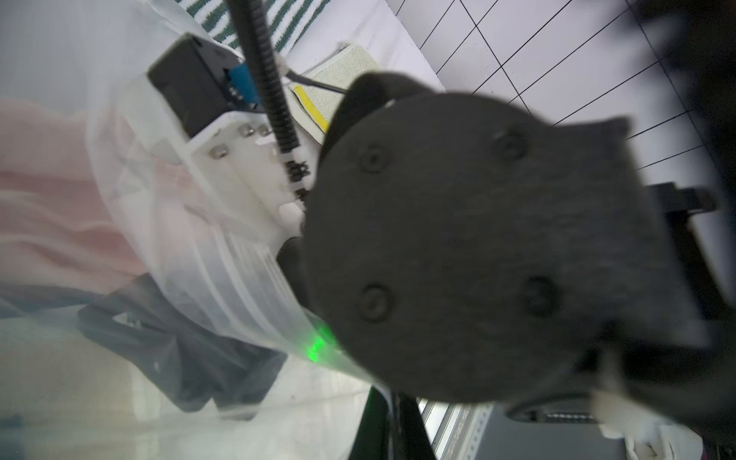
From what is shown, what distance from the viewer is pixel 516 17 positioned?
0.437 metres

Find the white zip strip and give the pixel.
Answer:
[247, 287]

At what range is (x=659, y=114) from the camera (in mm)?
395

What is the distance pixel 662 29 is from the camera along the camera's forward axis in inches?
13.80

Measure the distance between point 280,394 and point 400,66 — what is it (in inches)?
19.42

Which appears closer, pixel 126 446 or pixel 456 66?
pixel 126 446

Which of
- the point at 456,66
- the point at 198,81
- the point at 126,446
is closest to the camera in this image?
the point at 198,81

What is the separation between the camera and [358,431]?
0.066 metres

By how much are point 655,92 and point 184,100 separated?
585mm

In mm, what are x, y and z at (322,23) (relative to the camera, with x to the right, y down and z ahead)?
(-84, -292, 389)

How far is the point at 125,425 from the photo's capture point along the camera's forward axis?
0.181 meters

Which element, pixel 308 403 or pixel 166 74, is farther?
pixel 308 403

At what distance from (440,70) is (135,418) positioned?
656 millimetres

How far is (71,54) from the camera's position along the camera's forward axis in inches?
8.63

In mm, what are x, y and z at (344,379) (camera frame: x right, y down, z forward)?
(-35, 145, 269)

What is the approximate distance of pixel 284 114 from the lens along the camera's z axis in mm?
86

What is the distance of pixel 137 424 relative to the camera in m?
0.185

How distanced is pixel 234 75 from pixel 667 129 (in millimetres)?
591
